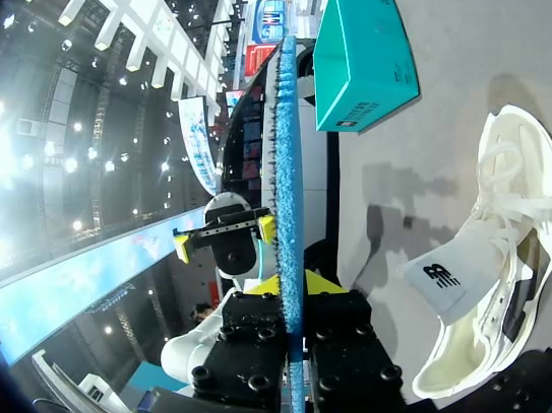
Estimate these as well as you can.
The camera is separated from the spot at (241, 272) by 32.2 centimeters.
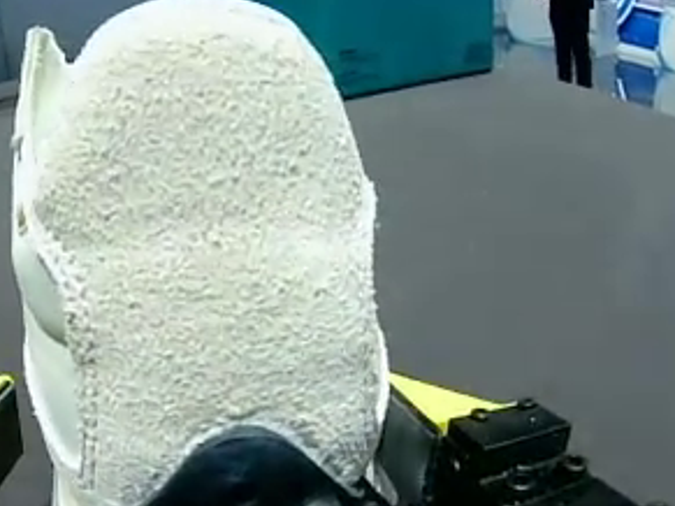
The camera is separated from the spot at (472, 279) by 22.8 centimeters.
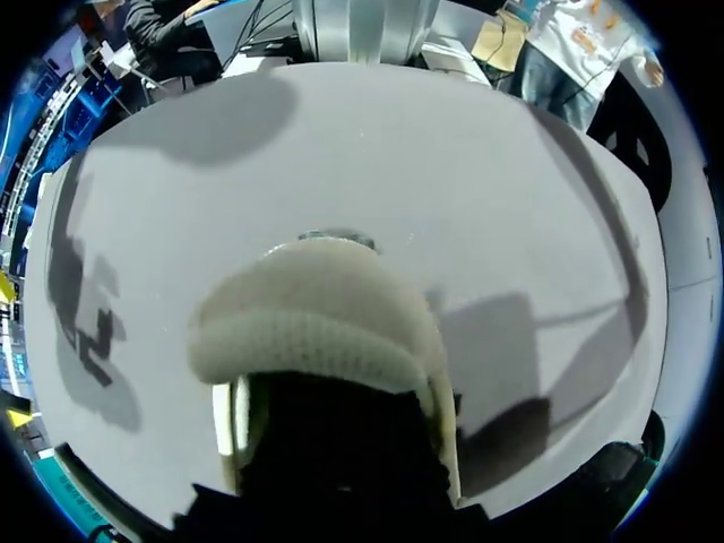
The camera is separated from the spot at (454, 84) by 19.1 centimeters.
